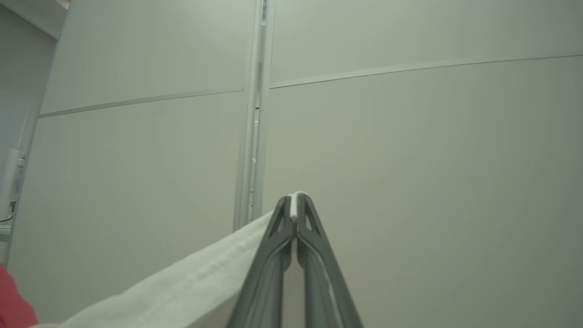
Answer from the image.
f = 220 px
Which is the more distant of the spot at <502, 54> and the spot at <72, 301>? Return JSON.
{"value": "spot at <72, 301>"}
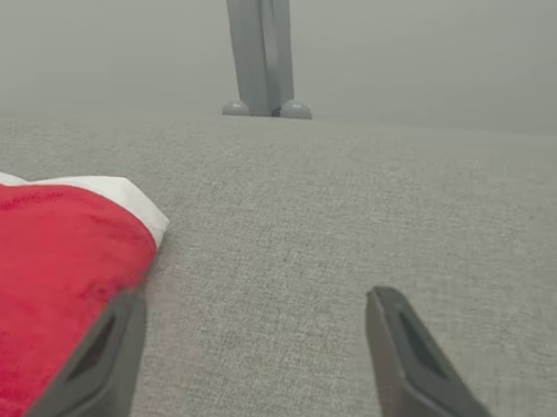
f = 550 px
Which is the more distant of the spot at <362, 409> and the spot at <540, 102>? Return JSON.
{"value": "spot at <540, 102>"}
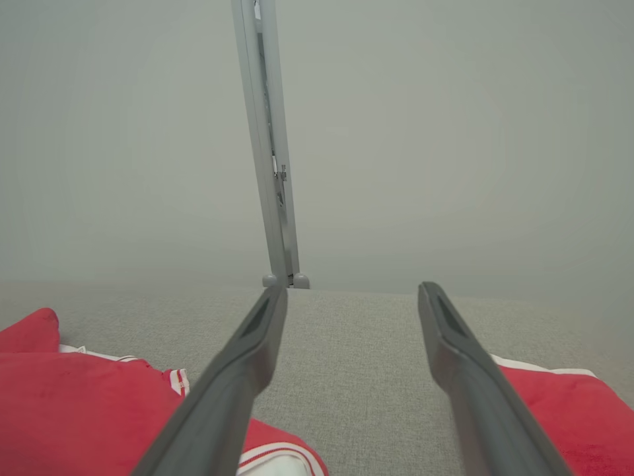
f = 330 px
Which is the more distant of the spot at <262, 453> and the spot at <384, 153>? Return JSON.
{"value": "spot at <384, 153>"}
